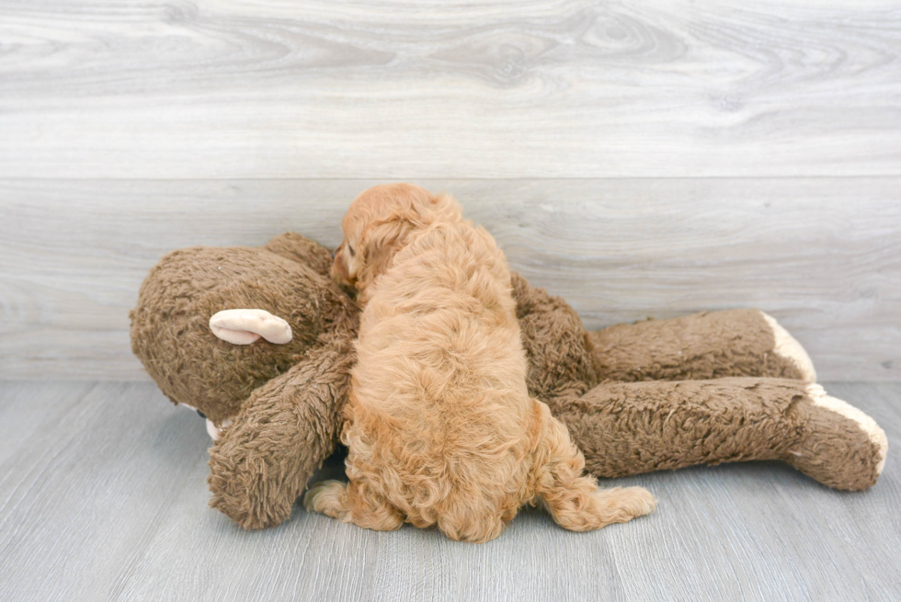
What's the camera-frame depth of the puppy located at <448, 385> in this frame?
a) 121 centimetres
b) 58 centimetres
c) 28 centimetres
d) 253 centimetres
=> b
